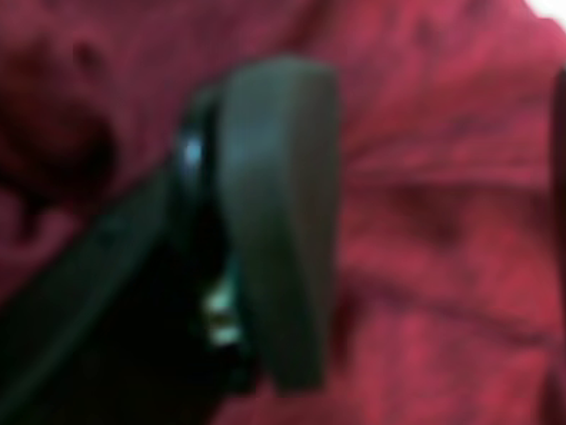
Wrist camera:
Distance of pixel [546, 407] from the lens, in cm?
Roughly 15.9 cm.
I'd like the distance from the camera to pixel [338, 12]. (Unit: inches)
I'd say 5.5 in.
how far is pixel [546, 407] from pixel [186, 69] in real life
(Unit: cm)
That's roughly 9.9 cm.
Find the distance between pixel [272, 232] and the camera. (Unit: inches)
Its depth is about 3.4 in.
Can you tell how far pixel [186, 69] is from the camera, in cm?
14.1 cm, roughly.
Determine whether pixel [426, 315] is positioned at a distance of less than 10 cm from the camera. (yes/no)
no
